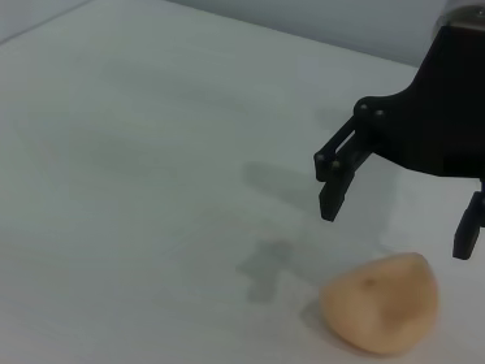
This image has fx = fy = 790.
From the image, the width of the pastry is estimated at 0.062 m.
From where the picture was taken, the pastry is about 0.435 m away.
